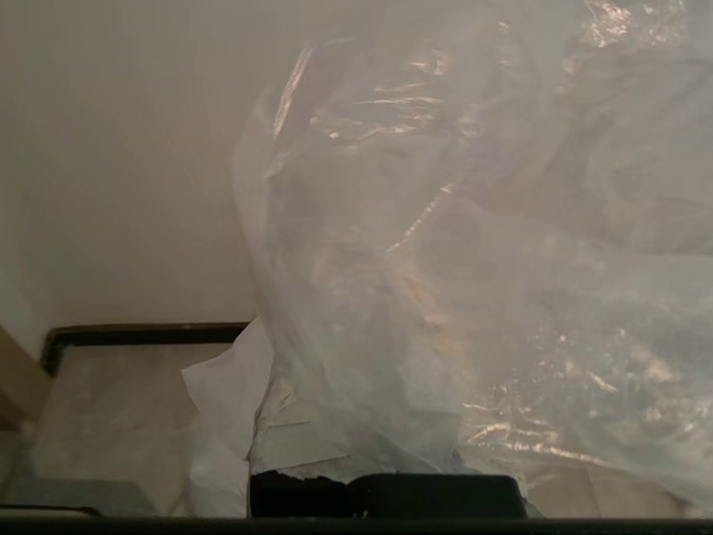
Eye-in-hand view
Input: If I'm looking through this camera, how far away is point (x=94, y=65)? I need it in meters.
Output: 0.454 m
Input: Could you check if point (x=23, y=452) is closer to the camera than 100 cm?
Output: yes
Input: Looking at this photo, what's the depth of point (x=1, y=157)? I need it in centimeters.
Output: 52.5 cm
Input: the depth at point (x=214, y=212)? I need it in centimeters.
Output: 61.3 cm
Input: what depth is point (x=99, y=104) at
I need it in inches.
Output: 19.1 in
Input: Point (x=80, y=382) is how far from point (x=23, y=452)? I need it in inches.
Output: 4.8 in
